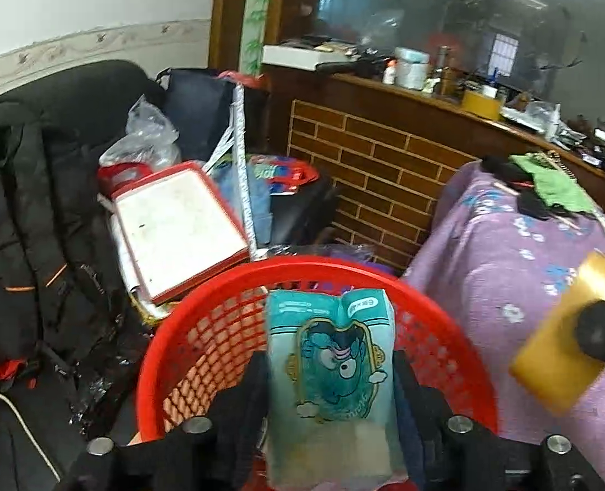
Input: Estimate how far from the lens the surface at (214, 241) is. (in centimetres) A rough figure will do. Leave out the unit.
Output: 63
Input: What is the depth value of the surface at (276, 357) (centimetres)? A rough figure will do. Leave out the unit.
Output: 11
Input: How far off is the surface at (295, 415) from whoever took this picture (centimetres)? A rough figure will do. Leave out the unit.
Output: 10
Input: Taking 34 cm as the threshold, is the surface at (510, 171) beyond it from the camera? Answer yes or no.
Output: yes
